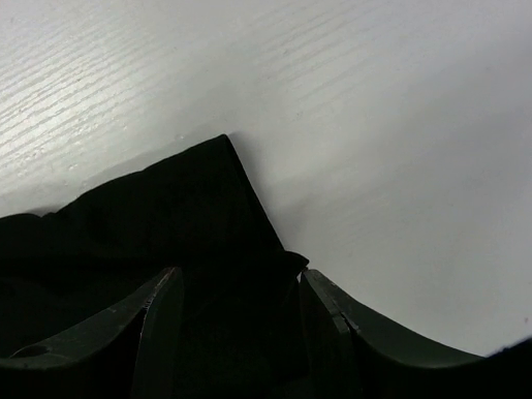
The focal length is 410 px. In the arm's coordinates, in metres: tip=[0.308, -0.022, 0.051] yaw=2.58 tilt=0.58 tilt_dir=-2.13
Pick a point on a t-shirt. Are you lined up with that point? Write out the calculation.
T-shirt: pixel (170, 222)
Going straight down, the gripper lands at: (241, 241)
Gap right in the image ≈ -0.032 m
Gap up in the image ≈ 0.009 m
Image right, in the arm's axes = (cos(yaw), sin(yaw)) = (cos(2.58), sin(2.58)) = (-0.846, 0.533)
Image up, in the arm's axes = (-sin(yaw), cos(yaw)) = (-0.533, -0.846)
Move = gap right × image right + gap up × image up = -0.032 × (-0.846, 0.533) + 0.009 × (-0.533, -0.846) = (0.022, -0.025) m
Goal = tip + move = (0.308, -0.022) + (0.022, -0.025) = (0.330, -0.047) m
Length of the move = √(0.022² + (-0.025)²) = 0.033 m
Lined up (within 0.02 m)? 0.033 ≥ 0.02, so no
